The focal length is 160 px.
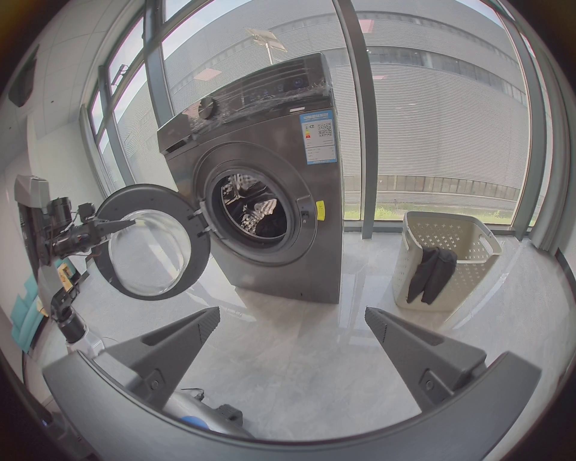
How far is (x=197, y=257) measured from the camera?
0.565 metres

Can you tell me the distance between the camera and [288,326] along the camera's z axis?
615 millimetres

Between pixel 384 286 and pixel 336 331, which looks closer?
pixel 336 331

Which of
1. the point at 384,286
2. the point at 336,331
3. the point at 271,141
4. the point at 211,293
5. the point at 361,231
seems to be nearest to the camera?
the point at 271,141

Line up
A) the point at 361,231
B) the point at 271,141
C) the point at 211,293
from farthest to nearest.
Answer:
the point at 361,231
the point at 211,293
the point at 271,141

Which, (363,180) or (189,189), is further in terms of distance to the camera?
(363,180)

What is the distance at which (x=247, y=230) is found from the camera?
2.189 feet

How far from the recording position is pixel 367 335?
0.506 m

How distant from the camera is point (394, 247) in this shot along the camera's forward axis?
866 mm

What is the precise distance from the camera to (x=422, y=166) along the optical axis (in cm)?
71.7

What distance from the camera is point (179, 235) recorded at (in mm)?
483

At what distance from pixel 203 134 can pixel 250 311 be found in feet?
2.482

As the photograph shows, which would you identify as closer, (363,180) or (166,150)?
(166,150)

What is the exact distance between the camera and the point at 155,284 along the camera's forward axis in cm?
44.1

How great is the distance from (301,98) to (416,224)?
0.654 m

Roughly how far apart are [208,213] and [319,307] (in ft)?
2.060

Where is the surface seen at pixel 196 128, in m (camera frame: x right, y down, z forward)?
(-0.255, -0.286, 0.348)

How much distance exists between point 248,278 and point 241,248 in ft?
0.661

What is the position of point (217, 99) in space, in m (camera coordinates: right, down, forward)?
(-0.176, -0.327, 0.296)

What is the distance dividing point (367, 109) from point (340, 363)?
1094 mm

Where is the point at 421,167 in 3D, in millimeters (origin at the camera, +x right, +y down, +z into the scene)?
(811, -381, 720)

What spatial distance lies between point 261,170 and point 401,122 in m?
0.852

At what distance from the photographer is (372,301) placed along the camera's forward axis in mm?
624
